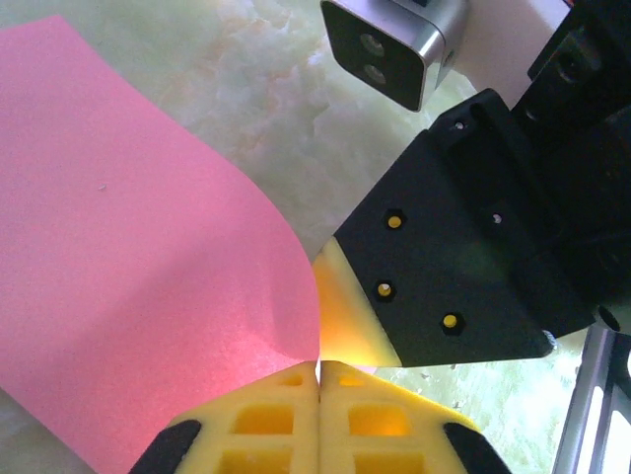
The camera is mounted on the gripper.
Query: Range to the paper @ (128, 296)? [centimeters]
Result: Roughly 13.2 cm
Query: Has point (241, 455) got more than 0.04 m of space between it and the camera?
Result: Yep
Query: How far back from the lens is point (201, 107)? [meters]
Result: Roughly 0.175 m
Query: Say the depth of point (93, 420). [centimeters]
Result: Roughly 11.5 cm
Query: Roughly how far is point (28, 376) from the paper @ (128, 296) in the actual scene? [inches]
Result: Roughly 1.4 in
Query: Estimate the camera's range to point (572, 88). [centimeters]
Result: Roughly 7.9 cm
